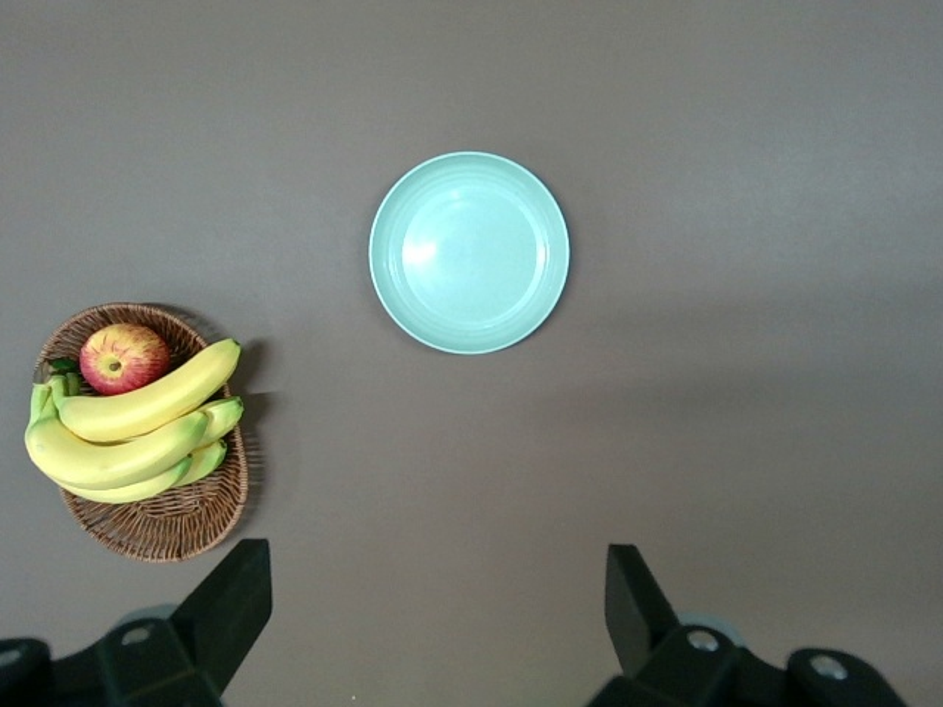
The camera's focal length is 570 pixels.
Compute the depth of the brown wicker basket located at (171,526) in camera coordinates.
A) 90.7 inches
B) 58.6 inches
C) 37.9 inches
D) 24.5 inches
D
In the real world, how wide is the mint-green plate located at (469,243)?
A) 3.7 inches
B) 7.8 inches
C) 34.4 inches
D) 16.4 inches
B
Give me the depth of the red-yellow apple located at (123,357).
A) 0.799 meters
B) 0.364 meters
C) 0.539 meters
C
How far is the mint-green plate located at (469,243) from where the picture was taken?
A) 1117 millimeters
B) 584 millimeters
B
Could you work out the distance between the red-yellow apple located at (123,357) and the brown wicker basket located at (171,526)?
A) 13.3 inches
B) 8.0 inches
B
